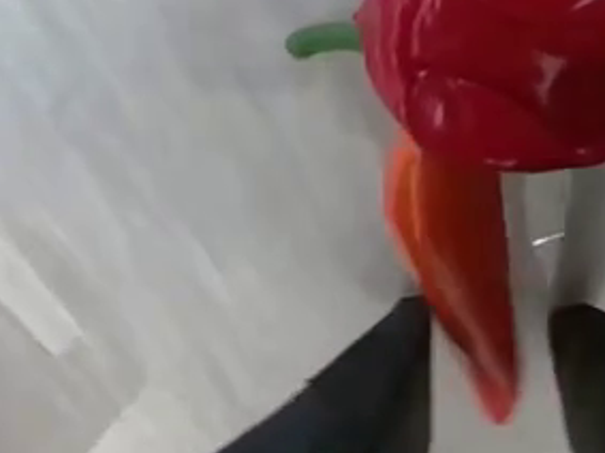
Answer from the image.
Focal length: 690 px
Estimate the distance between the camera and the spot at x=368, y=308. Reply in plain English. Around 109 mm.
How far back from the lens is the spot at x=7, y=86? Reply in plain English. 102 mm from the camera.
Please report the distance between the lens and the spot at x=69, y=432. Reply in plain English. I'd say 145 mm.
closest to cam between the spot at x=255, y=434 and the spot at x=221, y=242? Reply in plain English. The spot at x=255, y=434 sits closer.
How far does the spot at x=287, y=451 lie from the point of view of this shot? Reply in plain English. About 62 mm from the camera.
